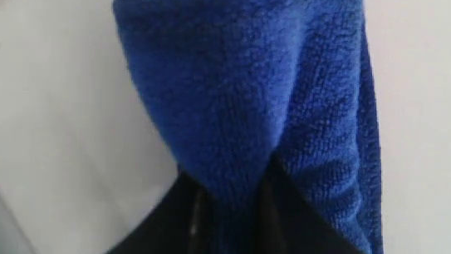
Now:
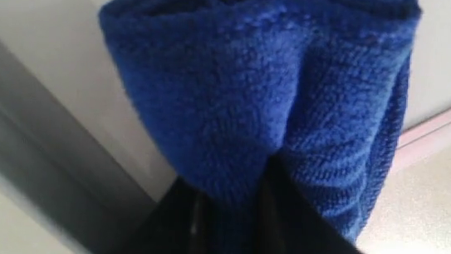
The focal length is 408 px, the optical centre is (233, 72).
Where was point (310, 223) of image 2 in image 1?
on the gripper
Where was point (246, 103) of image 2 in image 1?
moved
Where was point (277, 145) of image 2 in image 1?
moved
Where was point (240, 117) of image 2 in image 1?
moved
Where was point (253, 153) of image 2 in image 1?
moved
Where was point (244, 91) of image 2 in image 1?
moved
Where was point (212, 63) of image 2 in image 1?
moved
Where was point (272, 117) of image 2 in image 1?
moved
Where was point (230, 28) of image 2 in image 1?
moved
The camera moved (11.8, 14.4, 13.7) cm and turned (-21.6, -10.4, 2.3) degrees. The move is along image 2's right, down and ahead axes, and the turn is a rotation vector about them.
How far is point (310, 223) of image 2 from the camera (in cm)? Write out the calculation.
Same point in image 1: it moves with the camera, so can't triangulate
Depth by eye ≈ 8.0 cm
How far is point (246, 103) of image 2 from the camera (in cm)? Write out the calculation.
Same point in image 1: it moved, so can't triangulate
Depth by eye ≈ 8.5 cm
